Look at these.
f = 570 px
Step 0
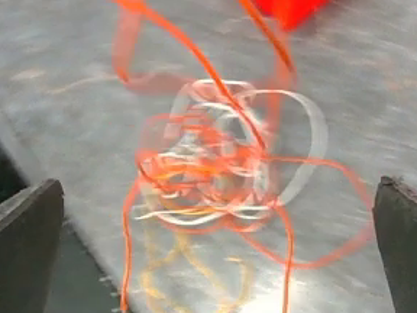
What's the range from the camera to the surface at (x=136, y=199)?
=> ~544 millimeters
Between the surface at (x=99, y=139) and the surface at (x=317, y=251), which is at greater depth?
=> the surface at (x=99, y=139)
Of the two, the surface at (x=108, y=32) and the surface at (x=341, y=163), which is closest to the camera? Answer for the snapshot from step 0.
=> the surface at (x=341, y=163)
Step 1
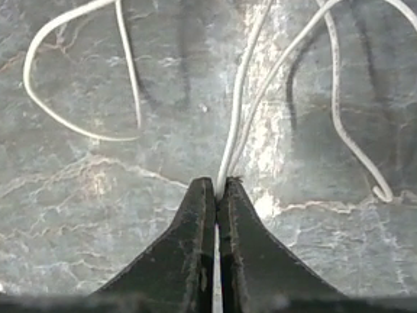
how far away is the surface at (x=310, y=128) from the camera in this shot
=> ~175 millimeters
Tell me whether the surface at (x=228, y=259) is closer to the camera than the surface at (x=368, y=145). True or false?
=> true
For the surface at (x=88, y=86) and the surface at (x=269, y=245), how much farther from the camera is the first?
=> ~107 millimeters
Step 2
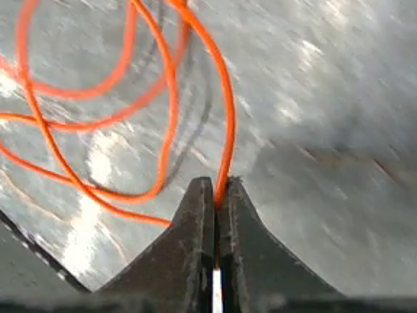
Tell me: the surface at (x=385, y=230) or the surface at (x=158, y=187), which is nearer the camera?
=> the surface at (x=385, y=230)
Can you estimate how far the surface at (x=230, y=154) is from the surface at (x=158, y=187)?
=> ~33 millimeters
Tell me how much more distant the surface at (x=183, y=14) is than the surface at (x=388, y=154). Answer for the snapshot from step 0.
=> ~140 millimeters
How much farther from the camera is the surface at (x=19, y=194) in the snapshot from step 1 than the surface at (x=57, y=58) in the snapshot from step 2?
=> 47 millimeters
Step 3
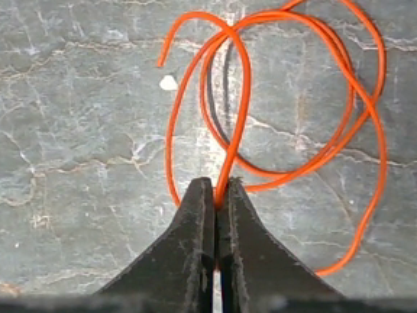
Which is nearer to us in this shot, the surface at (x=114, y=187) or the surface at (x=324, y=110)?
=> the surface at (x=324, y=110)
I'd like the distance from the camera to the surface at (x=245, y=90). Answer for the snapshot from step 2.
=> ~155 millimeters
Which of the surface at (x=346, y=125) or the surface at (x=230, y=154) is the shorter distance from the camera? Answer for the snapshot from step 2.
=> the surface at (x=346, y=125)
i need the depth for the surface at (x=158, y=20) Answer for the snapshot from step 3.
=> ~218 millimeters
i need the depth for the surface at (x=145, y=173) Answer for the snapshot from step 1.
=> ~208 millimeters
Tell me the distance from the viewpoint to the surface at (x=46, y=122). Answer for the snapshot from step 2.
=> ~206 millimeters
